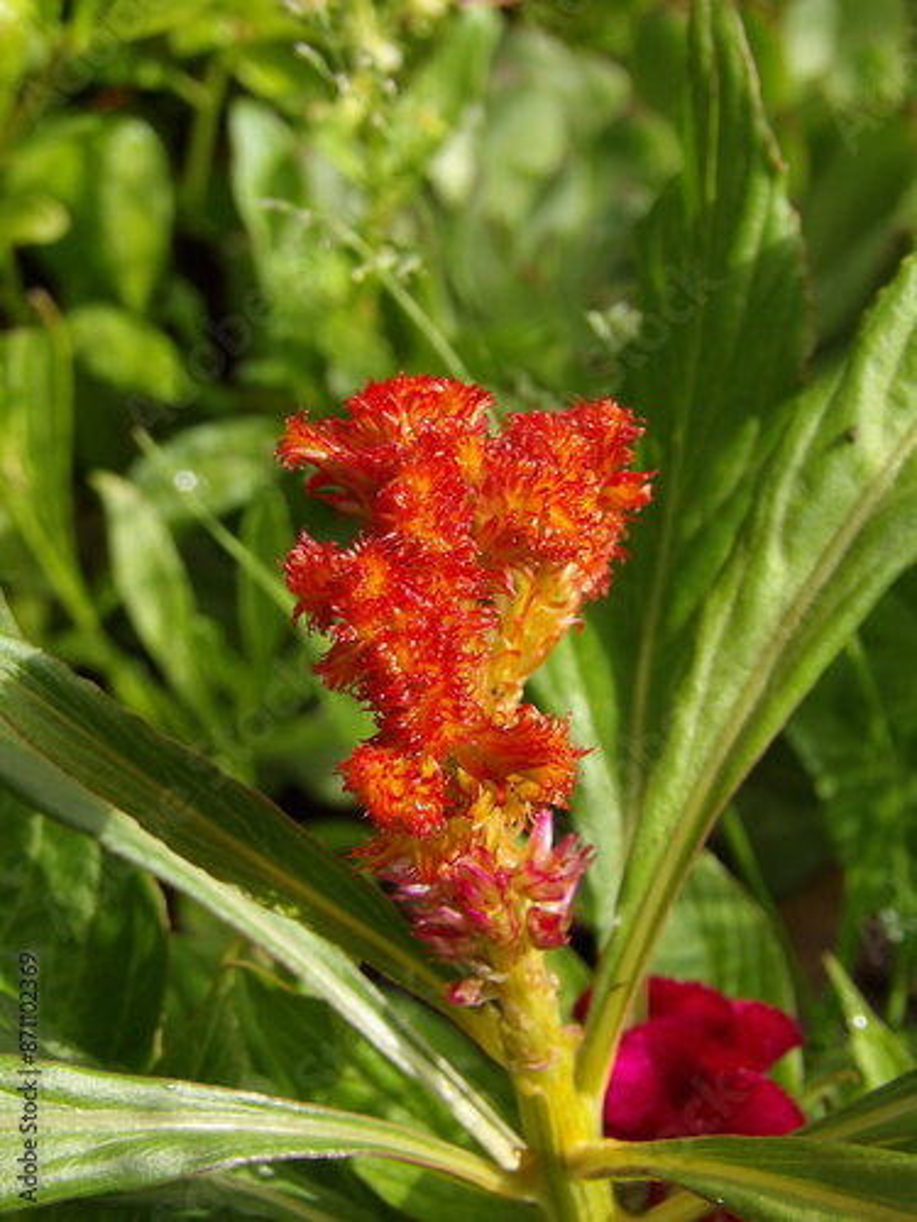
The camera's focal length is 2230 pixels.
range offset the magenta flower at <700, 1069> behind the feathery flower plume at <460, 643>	1.9 inches
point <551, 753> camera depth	8.7 inches
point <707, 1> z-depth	11.1 inches
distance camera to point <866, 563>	10.5 inches
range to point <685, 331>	11.5 inches
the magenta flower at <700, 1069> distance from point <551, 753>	2.6 inches
